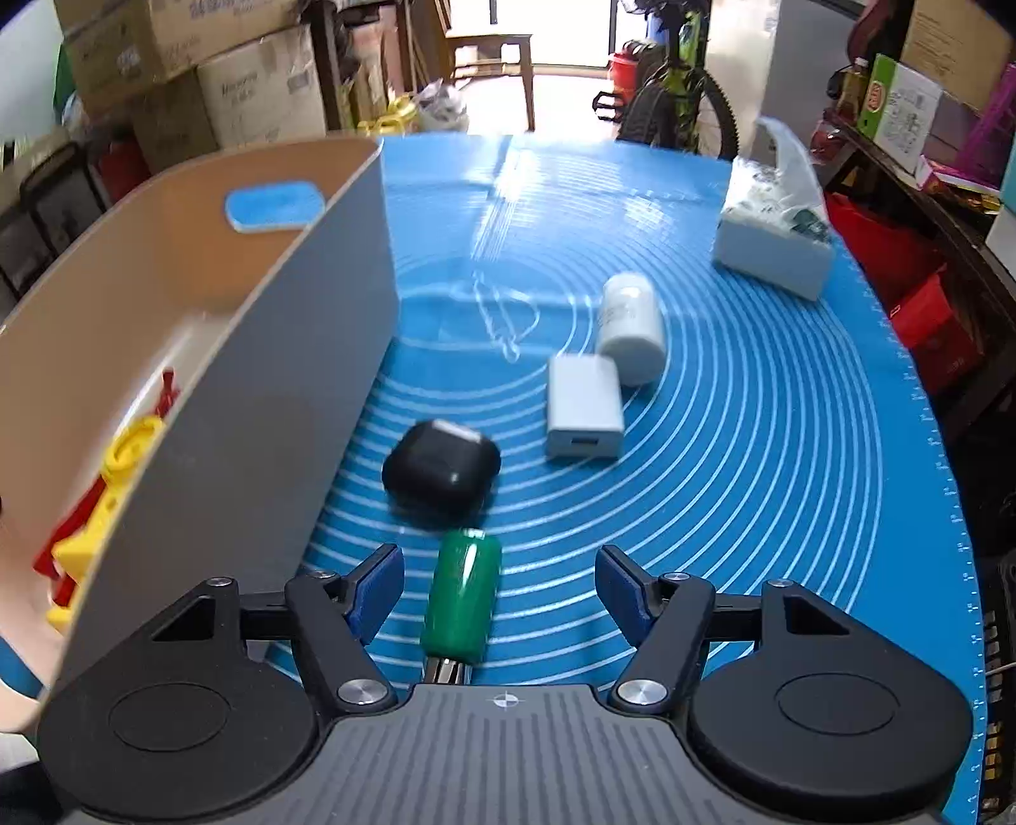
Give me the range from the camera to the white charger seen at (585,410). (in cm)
From the lens, the white charger seen at (585,410) is about 22.4 centimetres away.
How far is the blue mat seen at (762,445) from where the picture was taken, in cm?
In camera coordinates, the blue mat seen at (762,445) has a depth of 23.8 centimetres.
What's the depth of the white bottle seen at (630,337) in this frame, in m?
Relative to the camera, the white bottle seen at (630,337) sits at a depth of 0.232 metres.
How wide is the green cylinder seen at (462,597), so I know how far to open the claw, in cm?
The true width of the green cylinder seen at (462,597) is 2.6 centimetres.
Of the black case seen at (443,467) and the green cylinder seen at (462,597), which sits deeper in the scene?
Of the black case seen at (443,467) and the green cylinder seen at (462,597), the camera is farther from the black case.
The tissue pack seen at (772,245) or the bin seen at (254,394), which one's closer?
Of the bin seen at (254,394) and the tissue pack seen at (772,245), nearest the camera position is the bin.
